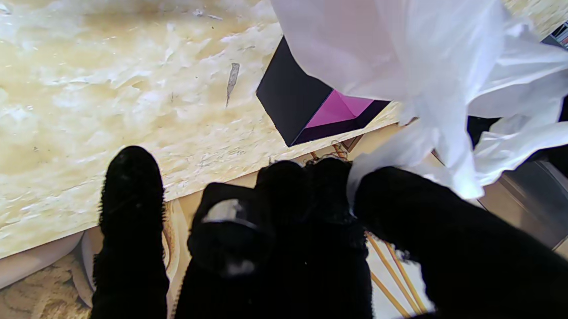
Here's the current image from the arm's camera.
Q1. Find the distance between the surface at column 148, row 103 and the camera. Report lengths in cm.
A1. approx. 24.1 centimeters

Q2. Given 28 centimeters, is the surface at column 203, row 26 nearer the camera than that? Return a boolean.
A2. true

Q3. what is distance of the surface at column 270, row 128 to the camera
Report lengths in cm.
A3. approx. 40.5 centimeters

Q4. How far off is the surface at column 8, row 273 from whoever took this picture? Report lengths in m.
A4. approx. 0.328 meters

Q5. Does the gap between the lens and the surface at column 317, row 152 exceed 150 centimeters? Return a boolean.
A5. false

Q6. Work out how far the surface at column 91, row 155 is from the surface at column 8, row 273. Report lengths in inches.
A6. approx. 8.9 inches

